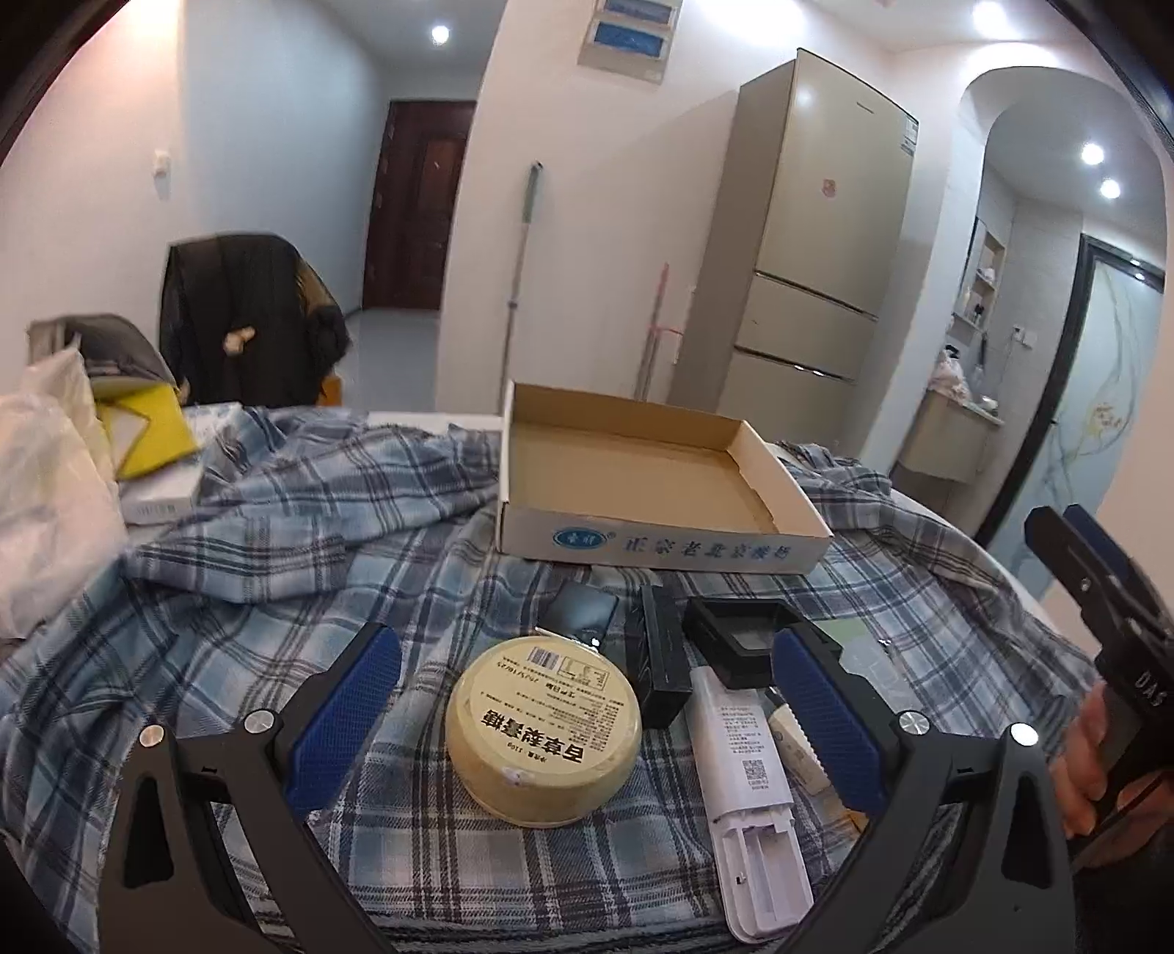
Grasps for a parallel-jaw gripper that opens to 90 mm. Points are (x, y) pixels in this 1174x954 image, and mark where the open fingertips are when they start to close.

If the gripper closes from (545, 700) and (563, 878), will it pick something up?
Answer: No

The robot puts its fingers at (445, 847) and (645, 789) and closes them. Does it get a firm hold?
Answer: No

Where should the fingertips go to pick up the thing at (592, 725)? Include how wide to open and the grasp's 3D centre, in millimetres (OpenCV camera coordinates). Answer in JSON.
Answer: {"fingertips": [[430, 713], [647, 767]], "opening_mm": 90, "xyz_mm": [-19, 98, 158]}

